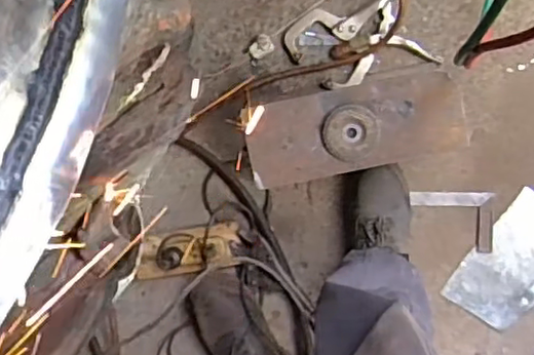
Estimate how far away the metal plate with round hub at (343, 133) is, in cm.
95.0
